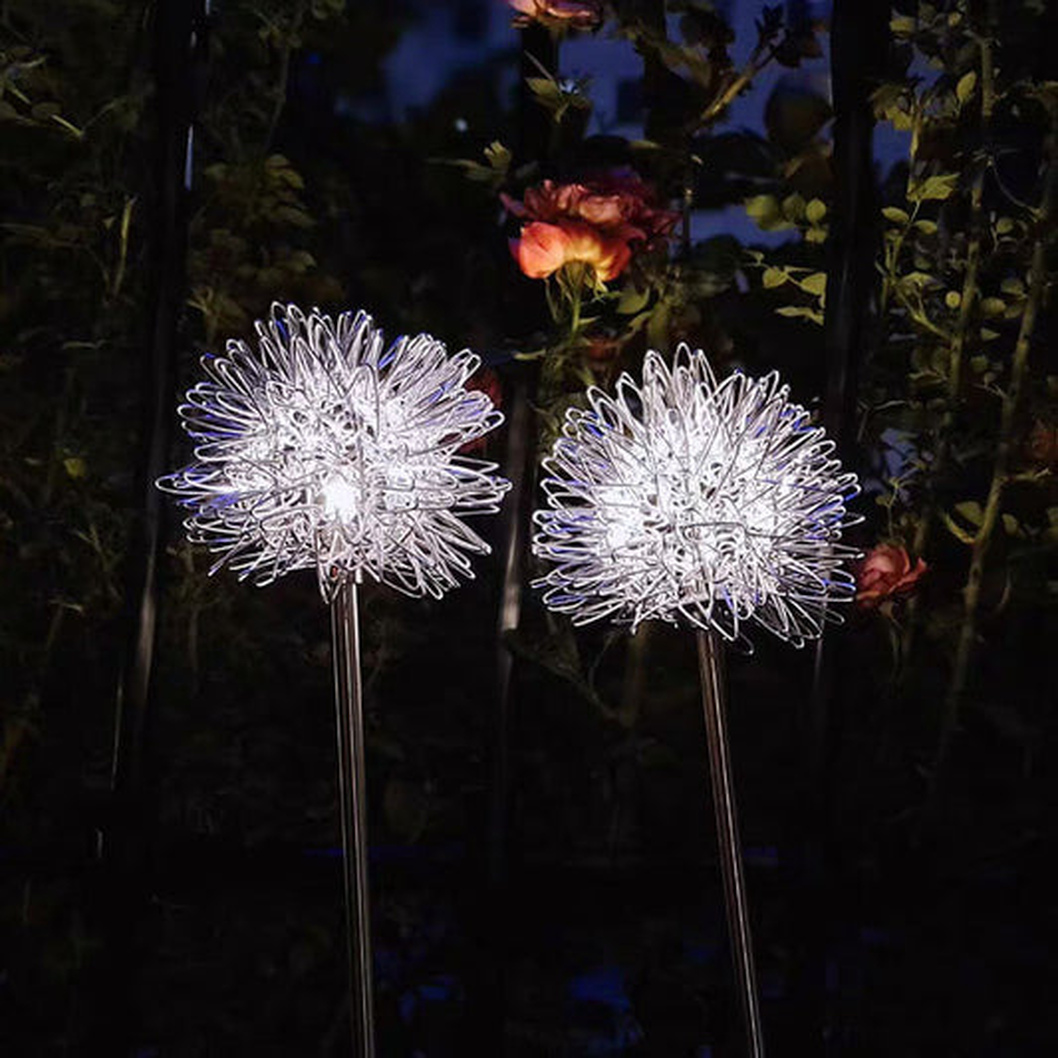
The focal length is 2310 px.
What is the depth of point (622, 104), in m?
1.145
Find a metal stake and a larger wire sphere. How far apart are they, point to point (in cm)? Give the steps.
Metal stake: pixel (352, 814), depth ≈ 90.7 cm
Larger wire sphere: pixel (338, 457), depth ≈ 89.2 cm
Difference across the image ≈ 14.0 cm
Depth difference = 90.7 − 89.2 = 1.5 cm
Straight-line distance = √(difference across the image² + depth difference²) = √(14.0² + 1.5²) = 14.1 cm
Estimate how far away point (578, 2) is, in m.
1.071
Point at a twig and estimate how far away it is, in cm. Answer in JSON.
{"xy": [1001, 461], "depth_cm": 108.8}
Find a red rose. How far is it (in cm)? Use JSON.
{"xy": [586, 225], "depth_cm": 103.6}
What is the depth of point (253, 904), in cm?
114.2
